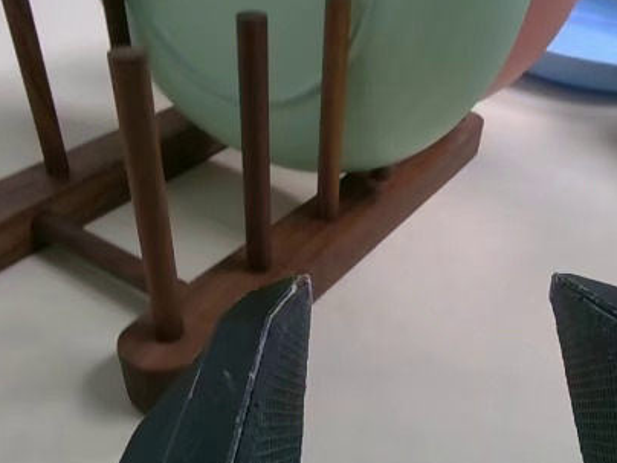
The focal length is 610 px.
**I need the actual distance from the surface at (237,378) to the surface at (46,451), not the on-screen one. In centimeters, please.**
11.0 cm.

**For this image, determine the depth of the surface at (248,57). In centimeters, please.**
15.1 cm.

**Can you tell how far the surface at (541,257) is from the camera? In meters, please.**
0.229 m.

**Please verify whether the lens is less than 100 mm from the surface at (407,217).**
No.

